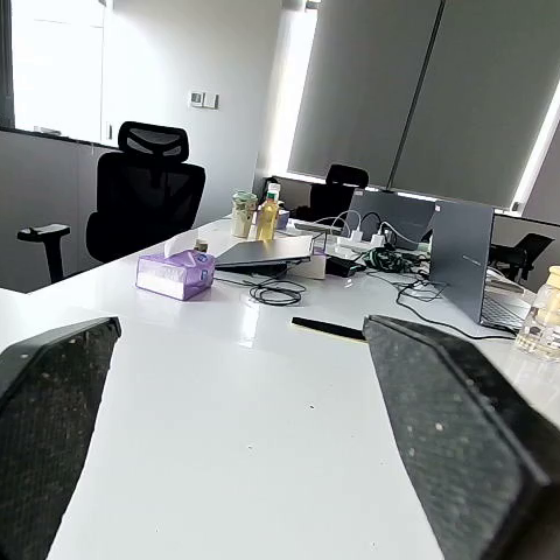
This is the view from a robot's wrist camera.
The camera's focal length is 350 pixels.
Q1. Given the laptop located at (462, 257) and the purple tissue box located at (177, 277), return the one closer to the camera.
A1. the purple tissue box

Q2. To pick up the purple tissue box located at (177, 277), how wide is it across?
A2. 73 mm

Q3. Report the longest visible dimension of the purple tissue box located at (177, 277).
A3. 132 mm

